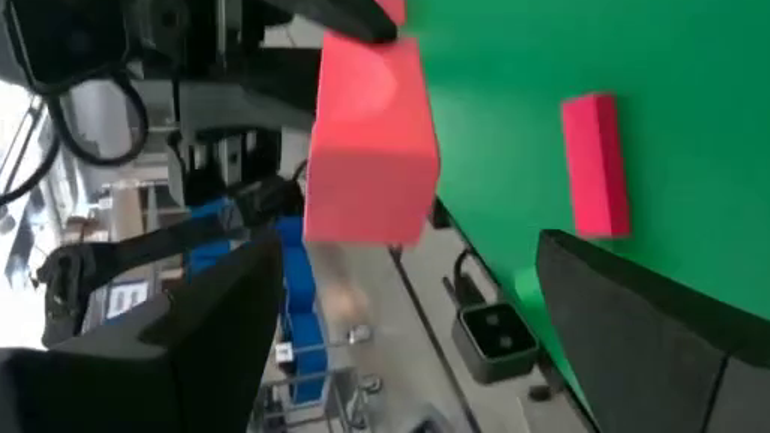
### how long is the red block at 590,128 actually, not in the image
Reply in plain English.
7.4 cm or so.

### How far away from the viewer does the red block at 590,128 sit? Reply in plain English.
It's 25.5 cm away.

